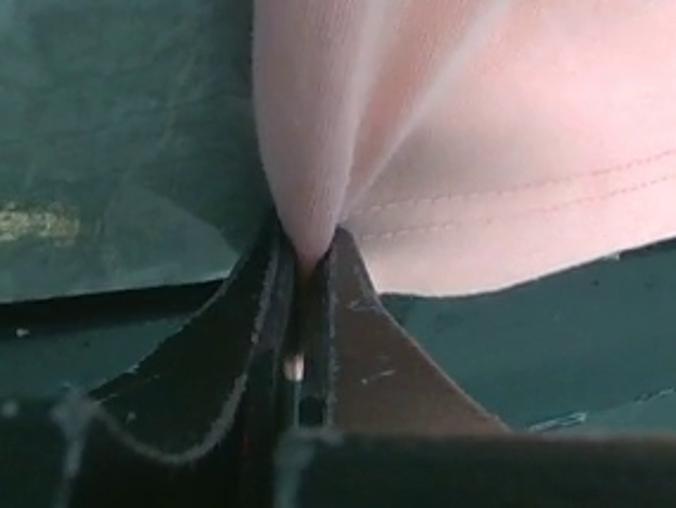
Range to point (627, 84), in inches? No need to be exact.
6

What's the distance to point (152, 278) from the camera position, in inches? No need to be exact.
6

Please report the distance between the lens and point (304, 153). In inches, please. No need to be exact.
5

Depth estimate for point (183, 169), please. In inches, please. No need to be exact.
5

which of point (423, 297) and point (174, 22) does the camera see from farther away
point (423, 297)

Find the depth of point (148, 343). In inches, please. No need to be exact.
6

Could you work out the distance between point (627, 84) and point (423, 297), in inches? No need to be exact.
2

